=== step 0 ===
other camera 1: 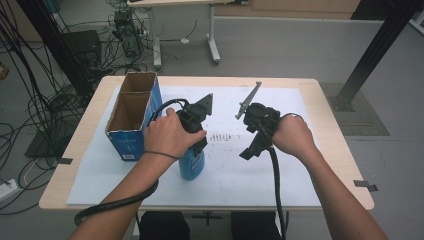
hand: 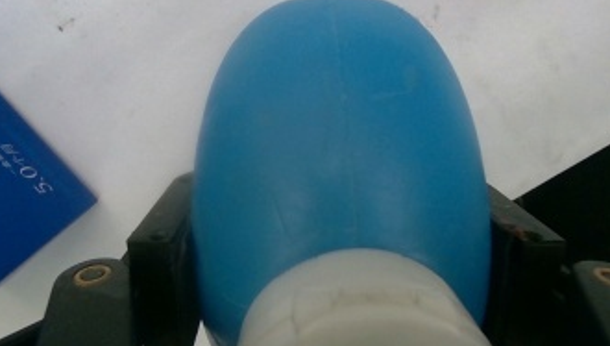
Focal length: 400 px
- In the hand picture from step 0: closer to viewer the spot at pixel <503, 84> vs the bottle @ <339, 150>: The bottle @ <339, 150>.
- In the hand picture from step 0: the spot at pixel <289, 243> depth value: 7 centimetres.
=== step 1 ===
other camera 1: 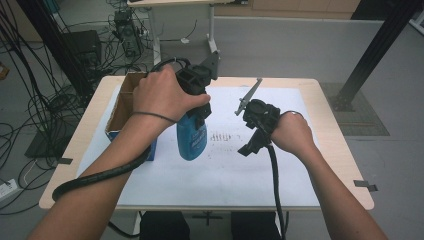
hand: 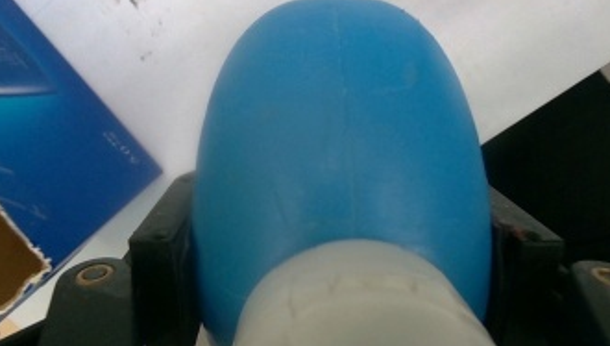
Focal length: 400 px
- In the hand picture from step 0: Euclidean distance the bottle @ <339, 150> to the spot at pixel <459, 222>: 3 centimetres.
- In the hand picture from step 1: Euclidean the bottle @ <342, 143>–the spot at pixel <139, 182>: 28 centimetres.
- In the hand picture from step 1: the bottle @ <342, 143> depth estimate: 7 centimetres.
